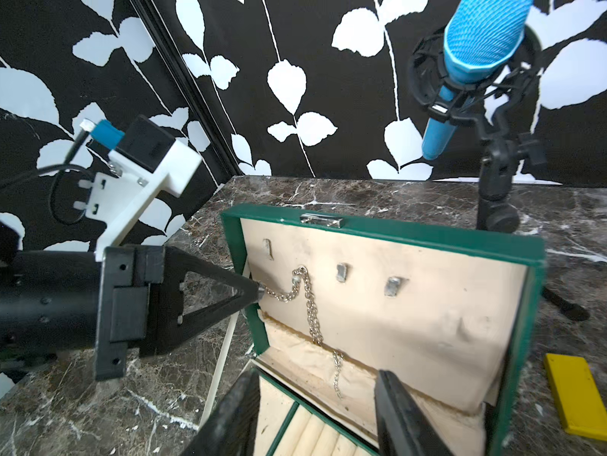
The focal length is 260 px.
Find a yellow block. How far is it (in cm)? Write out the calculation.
Location: (583, 414)
Edges: (556, 406), (597, 389)
Size in the image = √((597 - 556)² + (406 - 389)²) = 44 px
Actual size ≈ 3.7 cm
Depth = focal length × actual size / size in the image = 260 × 3.7 / 44 = 21.9 cm
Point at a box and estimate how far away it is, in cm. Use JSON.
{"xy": [449, 334], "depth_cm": 15.9}
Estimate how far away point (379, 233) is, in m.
0.147
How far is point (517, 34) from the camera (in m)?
0.159
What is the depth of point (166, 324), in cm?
15.7
